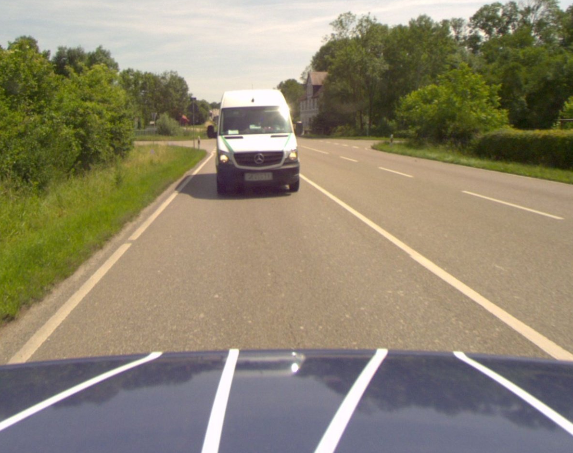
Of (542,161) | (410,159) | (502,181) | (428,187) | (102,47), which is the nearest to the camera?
(428,187)

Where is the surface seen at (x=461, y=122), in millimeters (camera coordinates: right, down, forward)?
(9730, -5988, 25437)

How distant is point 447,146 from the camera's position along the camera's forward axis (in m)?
26.7

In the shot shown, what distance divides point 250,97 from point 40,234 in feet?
22.1

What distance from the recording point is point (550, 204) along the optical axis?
980 cm

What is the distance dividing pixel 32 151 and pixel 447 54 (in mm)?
51643

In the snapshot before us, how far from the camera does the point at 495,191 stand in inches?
457

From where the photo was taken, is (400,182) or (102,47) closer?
(400,182)

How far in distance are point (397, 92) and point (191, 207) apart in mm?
48469

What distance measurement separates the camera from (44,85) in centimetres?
1310

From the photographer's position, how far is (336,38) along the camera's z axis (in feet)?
176

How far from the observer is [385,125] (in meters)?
52.6

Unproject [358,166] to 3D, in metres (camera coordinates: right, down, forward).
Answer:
(2.78, -2.43, 17.78)

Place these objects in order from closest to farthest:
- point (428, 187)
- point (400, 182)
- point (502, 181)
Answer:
point (428, 187) < point (400, 182) < point (502, 181)

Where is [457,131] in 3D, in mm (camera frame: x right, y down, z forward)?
(9493, -5477, 25437)

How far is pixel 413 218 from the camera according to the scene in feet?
26.9

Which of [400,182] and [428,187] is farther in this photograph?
[400,182]

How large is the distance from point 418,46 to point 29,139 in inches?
2102

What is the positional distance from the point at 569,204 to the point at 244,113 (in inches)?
295

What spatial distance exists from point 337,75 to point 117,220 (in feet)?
203

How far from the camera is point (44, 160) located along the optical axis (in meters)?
11.2

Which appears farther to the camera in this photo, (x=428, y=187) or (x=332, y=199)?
(x=428, y=187)

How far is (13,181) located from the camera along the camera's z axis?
411 inches
